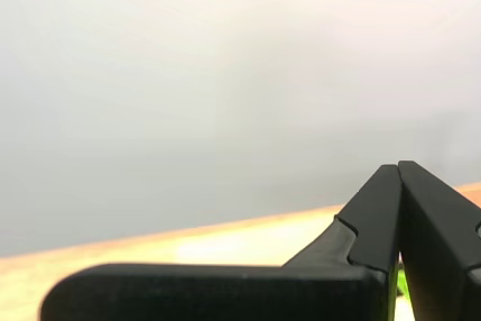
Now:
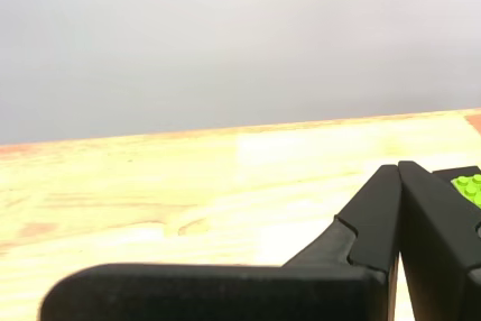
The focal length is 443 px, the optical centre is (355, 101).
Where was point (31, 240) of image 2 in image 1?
out of view
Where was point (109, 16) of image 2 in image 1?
[40, 108]
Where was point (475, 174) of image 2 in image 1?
hidden
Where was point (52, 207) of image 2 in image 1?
out of view
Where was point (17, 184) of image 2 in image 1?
out of view
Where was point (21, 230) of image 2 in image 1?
out of view
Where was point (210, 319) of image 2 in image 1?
on the gripper
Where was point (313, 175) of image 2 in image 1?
hidden
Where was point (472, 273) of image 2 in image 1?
on the gripper
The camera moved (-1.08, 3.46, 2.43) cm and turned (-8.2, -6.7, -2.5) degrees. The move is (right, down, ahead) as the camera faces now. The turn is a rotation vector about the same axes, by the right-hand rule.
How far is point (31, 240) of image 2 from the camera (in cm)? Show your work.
Match in image 1: out of view, so can't triangulate
Depth ≈ 32.3 cm
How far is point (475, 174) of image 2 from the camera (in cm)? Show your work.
Match in image 1: hidden, so can't triangulate
Depth ≈ 41.8 cm
